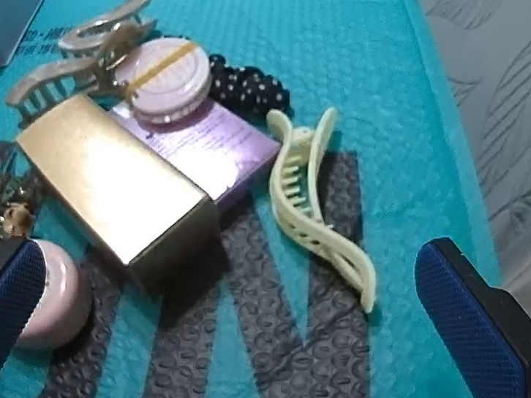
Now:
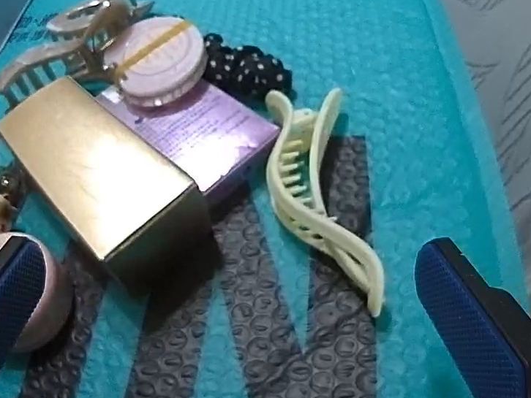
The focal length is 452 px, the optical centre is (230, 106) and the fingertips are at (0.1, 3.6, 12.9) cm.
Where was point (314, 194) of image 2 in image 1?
[313, 205]
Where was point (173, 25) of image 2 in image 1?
[181, 47]
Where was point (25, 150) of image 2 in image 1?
[45, 163]
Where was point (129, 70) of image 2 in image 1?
[140, 88]
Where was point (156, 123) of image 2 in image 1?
[166, 138]
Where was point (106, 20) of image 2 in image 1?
[116, 40]
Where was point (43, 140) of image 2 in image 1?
[62, 154]
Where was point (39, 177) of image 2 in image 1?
[61, 188]
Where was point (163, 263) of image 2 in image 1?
[177, 267]
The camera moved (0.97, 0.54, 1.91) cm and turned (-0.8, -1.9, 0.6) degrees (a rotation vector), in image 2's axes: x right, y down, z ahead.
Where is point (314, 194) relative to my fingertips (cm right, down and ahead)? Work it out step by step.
Match in image 1: (313, 205)
Lens distortion: small
Without the rotation = (313, 205) rotated by (0.8, 1.9, -0.6) degrees = (329, 198)
Parallax in x = 329 − 314 = 15 px
Pixels from centre = 329 − 230 = 99 px
Depth = (focal length × move right − pixels from centre × move ahead) / parallax = (452 × 0.97 − 99 × 1.91) / 15 = (438.44 − 189.09) / 15 = 249.35 / 15 = 16.6 cm
Right of the camera = (x − centre x) × depth / focal length = (314 − 230) × 16.6 / 452 = 3.1 cm
Down from the camera = (y − centre y) × depth / focal length = (194 − 106) × 16.6 / 452 = 3.2 cm
Offset = (right, down, depth) − fingertips = (3.1, 3.2, 16.6) − (0.1, 3.6, 12.9) = (3.0, -0.4, 3.7) cm
If I closed now, would that point be between the fingertips? no
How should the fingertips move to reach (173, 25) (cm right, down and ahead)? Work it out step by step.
Match in image 1: (181, 47)
Lens distortion: small
Without the rotation = (181, 47) rotated by (0.8, 1.9, -0.6) degrees = (195, 41)
Parallax in x = 195 − 173 = 22 px
Pixels from centre = 195 − 230 = -35 px
Depth = (focal length × move right − pixels from centre × move ahead) / parallax = (452 × 0.97 − (-35) × 1.91) / 22 = (438.44 − (-66.85)) / 22 = 505.29 / 22 = 23.0 cm
Right of the camera = (x − centre x) × depth / focal length = (173 − 230) × 23.0 / 452 = -2.9 cm
Down from the camera = (y − centre y) × depth / focal length = (25 − 106) × 23.0 / 452 = -4.1 cm
Offset = (right, down, depth) − fingertips = (-2.9, -4.1, 23.0) − (0.1, 3.6, 12.9) = (-3.0, -7.7, 10.1) cm
If I closed now, would that point be between the fingertips? no
